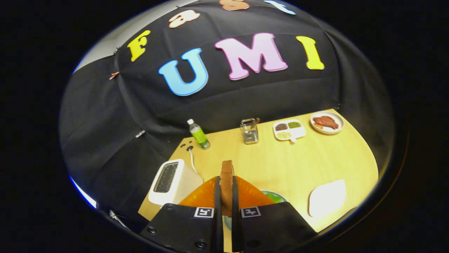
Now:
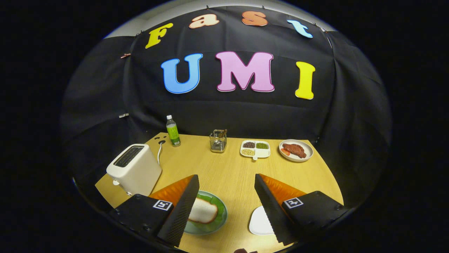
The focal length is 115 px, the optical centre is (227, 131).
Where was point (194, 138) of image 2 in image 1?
[222, 135]
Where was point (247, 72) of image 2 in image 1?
[254, 55]
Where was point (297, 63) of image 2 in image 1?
[297, 37]
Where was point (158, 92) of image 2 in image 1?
[167, 100]
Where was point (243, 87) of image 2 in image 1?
[256, 70]
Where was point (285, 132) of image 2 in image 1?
[308, 106]
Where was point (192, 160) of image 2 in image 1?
[230, 158]
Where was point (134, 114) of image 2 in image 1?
[151, 129]
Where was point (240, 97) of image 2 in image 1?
[256, 81]
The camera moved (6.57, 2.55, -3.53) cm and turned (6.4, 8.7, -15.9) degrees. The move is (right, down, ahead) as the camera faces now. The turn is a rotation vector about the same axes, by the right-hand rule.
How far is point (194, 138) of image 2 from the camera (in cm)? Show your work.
Same point in image 1: (222, 135)
Lens distortion: small
Without the rotation = (222, 135) rotated by (-6.4, -8.7, 15.9) degrees = (202, 144)
Parallax in x = 202 - 194 = 8 px, too small to triangulate
Depth ≈ 76.6 cm
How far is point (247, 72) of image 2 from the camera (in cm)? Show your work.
Same point in image 1: (254, 55)
Lens distortion: too large to triangulate
Depth ≈ 59.0 cm
